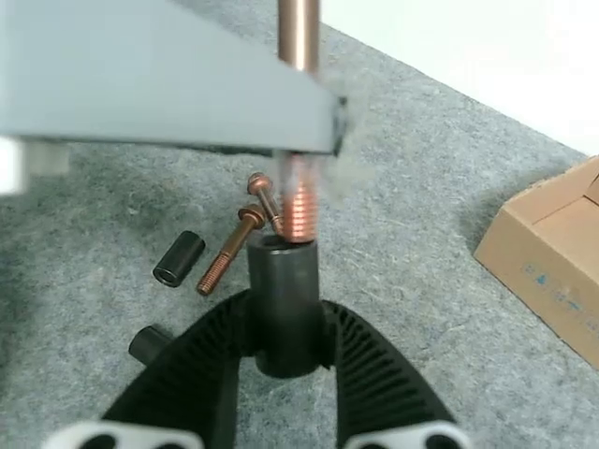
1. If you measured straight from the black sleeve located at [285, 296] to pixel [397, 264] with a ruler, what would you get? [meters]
~0.194 m
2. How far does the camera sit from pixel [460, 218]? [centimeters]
Its depth is about 33.7 cm.
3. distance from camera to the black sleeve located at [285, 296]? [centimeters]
Looks like 11.1 cm.
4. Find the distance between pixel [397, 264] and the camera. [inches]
Roughly 11.6 in.
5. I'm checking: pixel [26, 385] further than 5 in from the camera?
yes
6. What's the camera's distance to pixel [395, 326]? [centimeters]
Looks like 25.7 cm.
